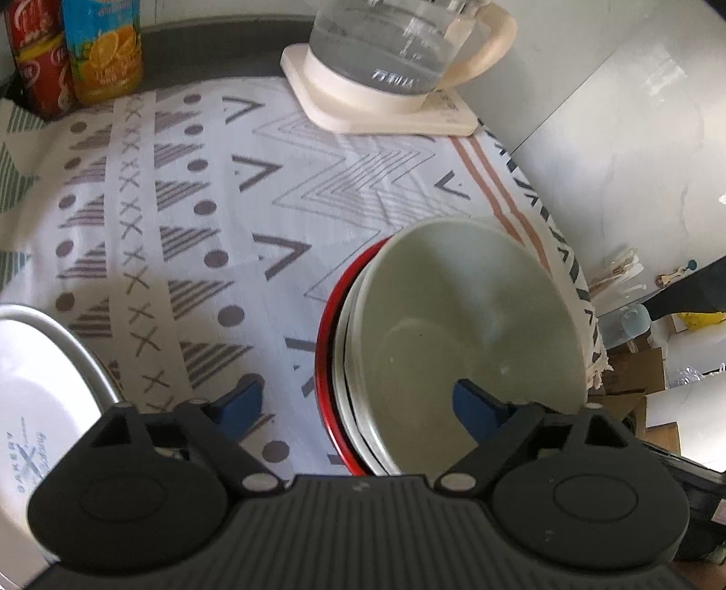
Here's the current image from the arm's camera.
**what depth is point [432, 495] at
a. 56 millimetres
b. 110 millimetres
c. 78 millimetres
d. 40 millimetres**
a.

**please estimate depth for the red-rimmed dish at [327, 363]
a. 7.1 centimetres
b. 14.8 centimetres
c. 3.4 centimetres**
b.

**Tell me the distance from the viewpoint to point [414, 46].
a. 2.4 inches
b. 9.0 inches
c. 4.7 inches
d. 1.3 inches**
b.

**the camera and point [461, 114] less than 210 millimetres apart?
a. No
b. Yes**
a.

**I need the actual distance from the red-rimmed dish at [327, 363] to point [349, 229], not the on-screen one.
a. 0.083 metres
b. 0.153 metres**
b.

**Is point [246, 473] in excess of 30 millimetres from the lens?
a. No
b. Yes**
b.

